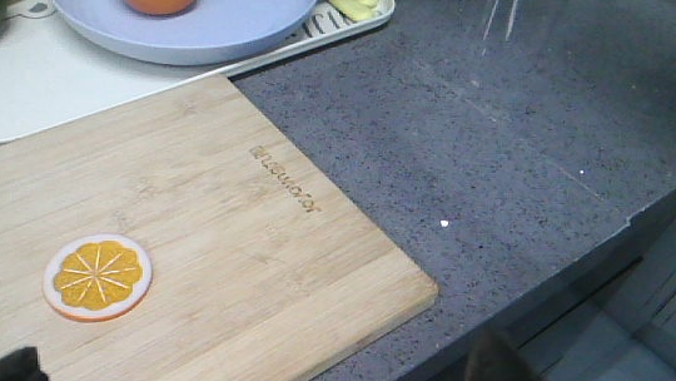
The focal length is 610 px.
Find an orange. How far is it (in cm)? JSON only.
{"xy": [98, 275], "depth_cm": 33.6}
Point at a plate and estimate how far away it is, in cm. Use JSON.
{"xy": [229, 24], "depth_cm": 52.5}
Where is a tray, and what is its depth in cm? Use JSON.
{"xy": [38, 77], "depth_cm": 47.0}
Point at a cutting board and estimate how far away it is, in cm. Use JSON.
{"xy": [277, 278], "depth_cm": 34.5}
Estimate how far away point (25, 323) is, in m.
0.318
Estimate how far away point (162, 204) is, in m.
0.376
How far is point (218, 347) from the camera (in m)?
0.316
